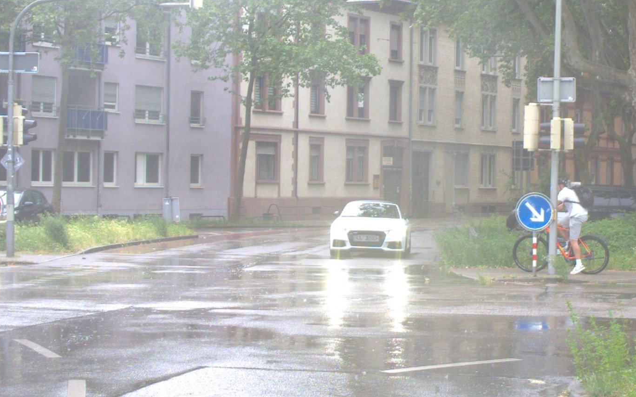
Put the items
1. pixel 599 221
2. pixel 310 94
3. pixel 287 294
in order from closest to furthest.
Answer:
pixel 287 294, pixel 599 221, pixel 310 94

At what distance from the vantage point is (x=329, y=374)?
40.3ft

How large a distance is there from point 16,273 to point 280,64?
36.2 metres

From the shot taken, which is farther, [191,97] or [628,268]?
[191,97]

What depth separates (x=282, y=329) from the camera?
1562cm

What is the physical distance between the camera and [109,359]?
3016 cm

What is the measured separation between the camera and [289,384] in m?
11.6

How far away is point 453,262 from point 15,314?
927 cm

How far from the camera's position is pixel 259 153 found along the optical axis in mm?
67786

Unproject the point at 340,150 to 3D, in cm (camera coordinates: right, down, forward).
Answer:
(111, -243, 7994)

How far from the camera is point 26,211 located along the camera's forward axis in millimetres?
30149

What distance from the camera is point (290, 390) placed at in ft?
37.1

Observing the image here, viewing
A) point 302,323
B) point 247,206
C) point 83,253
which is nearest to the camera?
point 302,323

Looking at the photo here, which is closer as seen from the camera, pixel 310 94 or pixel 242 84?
pixel 242 84

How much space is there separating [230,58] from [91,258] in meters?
34.1

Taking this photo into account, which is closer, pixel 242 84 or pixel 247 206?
pixel 247 206

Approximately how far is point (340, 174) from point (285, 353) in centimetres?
6658

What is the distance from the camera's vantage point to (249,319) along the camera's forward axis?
54.8 feet

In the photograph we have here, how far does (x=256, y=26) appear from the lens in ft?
213

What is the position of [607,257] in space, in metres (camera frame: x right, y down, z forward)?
(5.53, 1.12, 30.28)

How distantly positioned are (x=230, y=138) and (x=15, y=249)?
37.4 metres

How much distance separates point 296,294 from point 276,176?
177 ft

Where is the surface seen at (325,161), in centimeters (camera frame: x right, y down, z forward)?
(36, -180, 7867)
